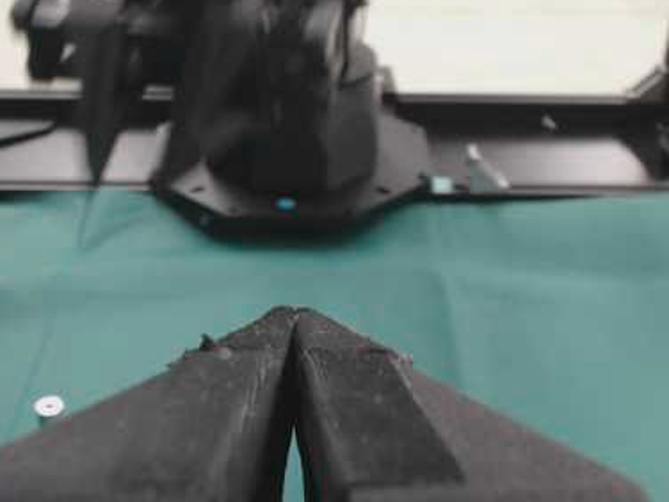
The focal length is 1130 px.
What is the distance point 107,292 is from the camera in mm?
596

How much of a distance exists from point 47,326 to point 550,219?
0.987ft

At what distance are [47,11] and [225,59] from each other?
2.91 inches

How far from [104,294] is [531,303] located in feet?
0.748

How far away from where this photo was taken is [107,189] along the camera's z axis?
26.76 inches

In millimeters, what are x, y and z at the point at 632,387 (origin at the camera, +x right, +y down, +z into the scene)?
(146, 67, 562)

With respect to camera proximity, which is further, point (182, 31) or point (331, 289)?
point (331, 289)

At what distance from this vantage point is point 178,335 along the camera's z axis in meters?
0.570

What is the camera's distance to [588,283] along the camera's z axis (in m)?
0.634

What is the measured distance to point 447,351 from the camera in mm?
572

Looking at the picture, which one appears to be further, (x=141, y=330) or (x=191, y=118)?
(x=141, y=330)

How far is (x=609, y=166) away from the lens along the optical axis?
771mm

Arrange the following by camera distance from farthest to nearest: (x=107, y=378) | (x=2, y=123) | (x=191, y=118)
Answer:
(x=2, y=123)
(x=107, y=378)
(x=191, y=118)

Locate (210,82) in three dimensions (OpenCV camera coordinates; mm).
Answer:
(-44, -59, 402)

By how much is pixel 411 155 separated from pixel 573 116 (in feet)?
0.527

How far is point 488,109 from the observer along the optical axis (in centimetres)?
82.0

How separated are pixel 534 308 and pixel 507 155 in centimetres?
18.4

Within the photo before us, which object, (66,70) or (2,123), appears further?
(2,123)

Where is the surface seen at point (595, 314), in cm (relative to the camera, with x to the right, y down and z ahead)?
(13.9, 3.4, 60.9)

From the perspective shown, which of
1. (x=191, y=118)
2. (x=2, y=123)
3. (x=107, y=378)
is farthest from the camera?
(x=2, y=123)

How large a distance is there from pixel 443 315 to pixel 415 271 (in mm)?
42

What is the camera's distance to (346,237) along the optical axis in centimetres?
65.8

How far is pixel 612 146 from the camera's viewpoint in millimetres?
798
